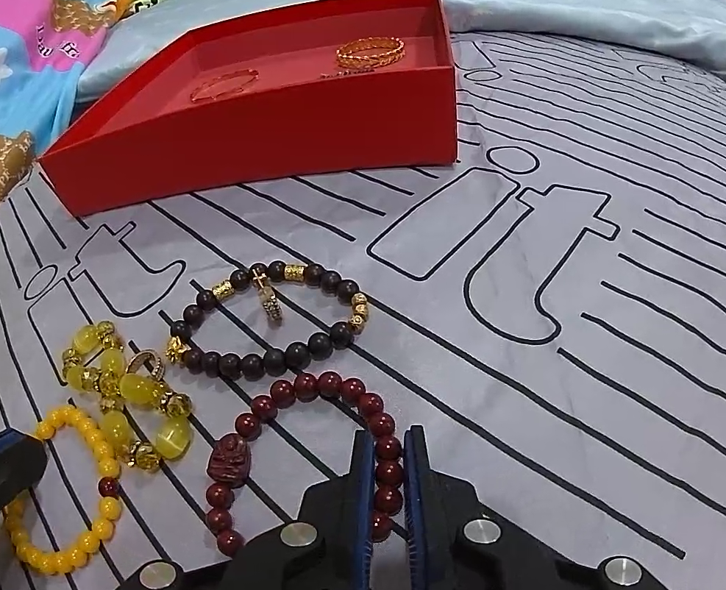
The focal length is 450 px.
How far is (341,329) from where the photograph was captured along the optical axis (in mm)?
151

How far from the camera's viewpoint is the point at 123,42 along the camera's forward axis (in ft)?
1.525

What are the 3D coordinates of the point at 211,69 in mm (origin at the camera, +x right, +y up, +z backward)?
(-152, 226, -398)

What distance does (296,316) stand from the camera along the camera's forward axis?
0.165m

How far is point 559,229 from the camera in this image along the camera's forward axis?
17.3 centimetres

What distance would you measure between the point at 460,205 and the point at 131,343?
15.0 cm

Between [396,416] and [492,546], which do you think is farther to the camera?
[396,416]

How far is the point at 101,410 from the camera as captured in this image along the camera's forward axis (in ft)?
0.490

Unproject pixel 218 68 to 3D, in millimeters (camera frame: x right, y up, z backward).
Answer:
(-143, 225, -395)

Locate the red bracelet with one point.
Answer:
(314, 391)

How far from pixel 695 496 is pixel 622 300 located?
0.075m

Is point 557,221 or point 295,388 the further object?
point 557,221

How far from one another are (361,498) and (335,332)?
0.074 metres

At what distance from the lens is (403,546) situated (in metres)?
0.106

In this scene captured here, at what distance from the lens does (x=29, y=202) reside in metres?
0.294

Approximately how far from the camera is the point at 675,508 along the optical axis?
95 mm

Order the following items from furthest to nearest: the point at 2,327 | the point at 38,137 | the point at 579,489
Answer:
the point at 38,137 → the point at 2,327 → the point at 579,489

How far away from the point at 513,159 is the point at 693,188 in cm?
9.6
